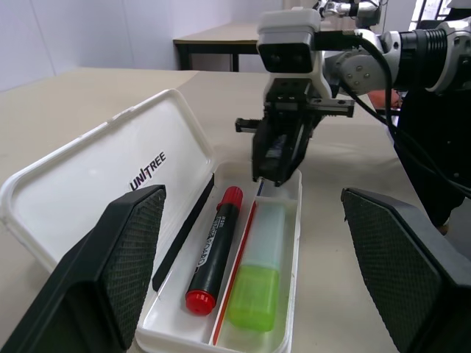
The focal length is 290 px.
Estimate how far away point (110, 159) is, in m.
0.18
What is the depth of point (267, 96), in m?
0.25
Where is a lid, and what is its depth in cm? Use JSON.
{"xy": [154, 143], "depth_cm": 22.1}
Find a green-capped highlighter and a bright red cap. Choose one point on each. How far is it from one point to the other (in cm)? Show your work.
Green-capped highlighter: pixel (254, 294), depth ≈ 18.1 cm
Bright red cap: pixel (200, 303), depth ≈ 17.6 cm
Offset across the image ≈ 3.3 cm
Depth offset = 18.1 - 17.6 = 0.5 cm
Total distance = √(offset across the image² + depth offset²) = √(3.3² + 0.5²) = 3.3 cm
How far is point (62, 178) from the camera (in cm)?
15.1
